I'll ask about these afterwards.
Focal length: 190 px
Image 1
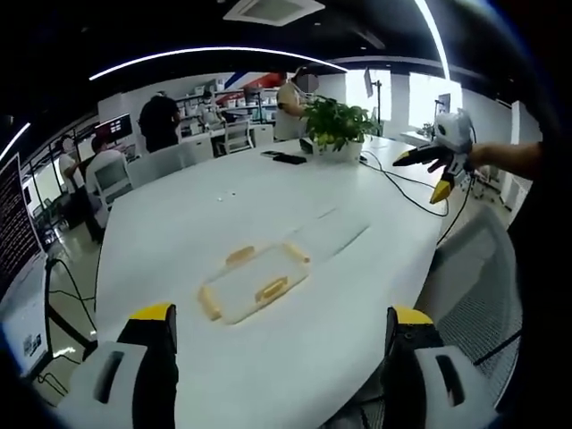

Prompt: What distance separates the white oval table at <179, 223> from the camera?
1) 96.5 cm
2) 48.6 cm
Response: 2

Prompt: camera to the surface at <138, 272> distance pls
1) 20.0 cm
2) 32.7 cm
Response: 2

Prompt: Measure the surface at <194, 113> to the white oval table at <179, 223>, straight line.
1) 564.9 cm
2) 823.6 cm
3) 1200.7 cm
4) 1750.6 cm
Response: 1

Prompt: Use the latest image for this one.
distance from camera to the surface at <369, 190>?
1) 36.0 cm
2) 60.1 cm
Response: 2

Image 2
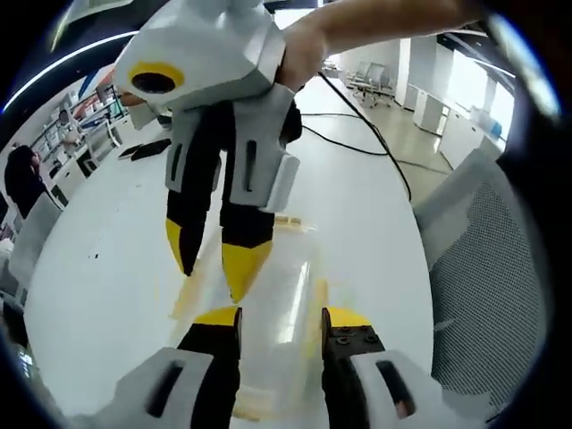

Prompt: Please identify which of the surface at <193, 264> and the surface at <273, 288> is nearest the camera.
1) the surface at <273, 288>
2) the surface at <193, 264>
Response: 2

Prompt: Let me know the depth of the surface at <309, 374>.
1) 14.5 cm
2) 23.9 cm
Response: 1

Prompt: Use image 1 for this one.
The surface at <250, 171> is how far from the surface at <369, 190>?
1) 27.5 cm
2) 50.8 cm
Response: 2

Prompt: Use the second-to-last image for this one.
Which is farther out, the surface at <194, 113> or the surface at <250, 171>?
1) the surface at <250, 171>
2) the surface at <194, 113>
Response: 2

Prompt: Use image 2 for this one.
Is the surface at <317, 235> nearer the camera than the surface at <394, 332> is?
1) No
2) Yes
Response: 1

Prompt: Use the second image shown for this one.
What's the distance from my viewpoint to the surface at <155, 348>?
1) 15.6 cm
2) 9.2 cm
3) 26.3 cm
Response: 1

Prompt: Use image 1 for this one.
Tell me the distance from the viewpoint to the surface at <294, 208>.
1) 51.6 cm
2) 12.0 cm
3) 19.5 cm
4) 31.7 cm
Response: 1

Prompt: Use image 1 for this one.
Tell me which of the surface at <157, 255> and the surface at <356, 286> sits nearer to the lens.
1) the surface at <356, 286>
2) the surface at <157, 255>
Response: 1

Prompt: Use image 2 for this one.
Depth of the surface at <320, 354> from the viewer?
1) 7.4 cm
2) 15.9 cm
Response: 2

